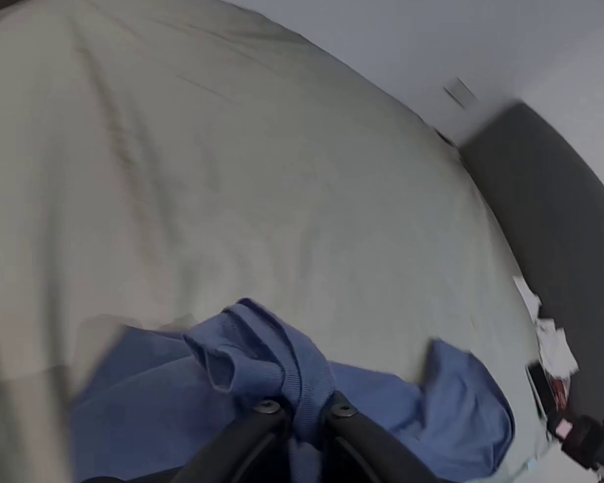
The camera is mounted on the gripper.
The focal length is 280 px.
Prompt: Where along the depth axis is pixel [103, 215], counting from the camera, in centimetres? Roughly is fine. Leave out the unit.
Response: 21

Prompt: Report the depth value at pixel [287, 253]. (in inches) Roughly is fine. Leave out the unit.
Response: 12

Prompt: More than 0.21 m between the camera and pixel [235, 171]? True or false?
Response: true

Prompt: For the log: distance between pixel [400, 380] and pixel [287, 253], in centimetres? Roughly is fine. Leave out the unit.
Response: 19

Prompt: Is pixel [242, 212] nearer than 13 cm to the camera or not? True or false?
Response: false

